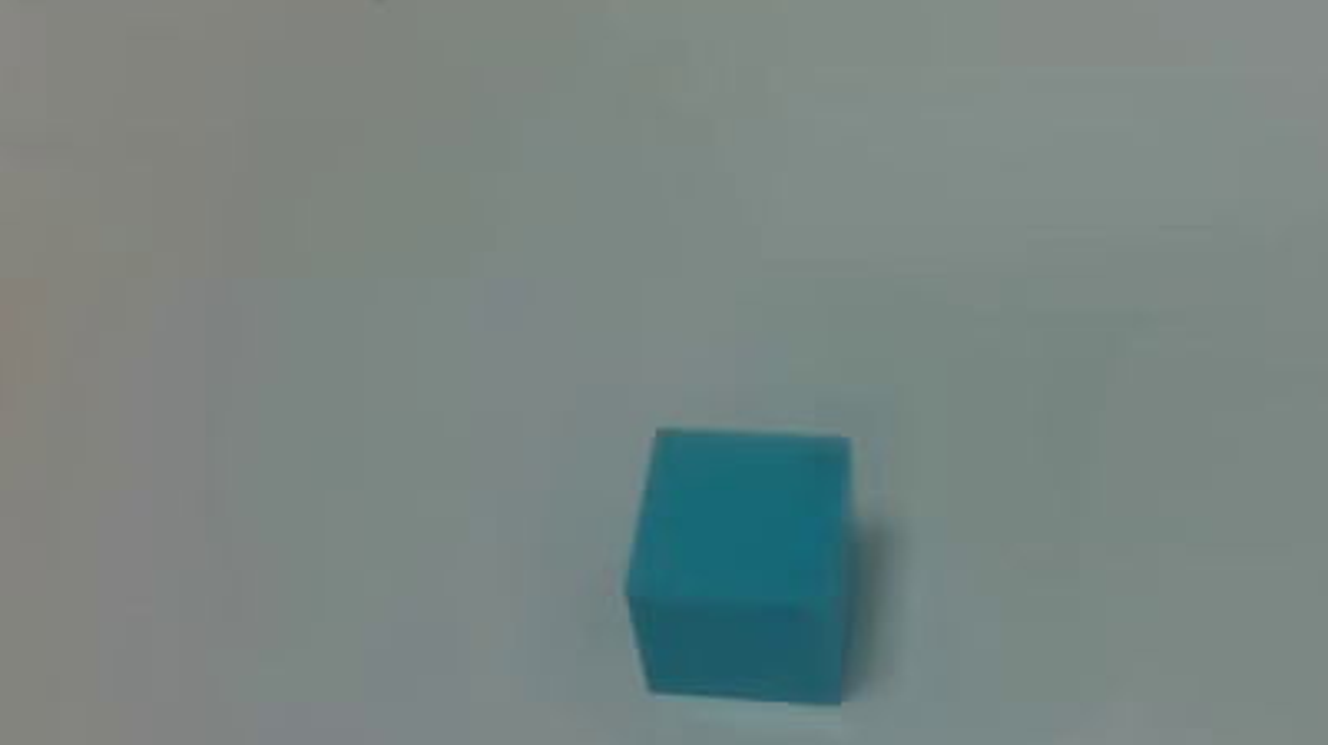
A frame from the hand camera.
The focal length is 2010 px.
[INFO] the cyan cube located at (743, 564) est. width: 1.7 inches
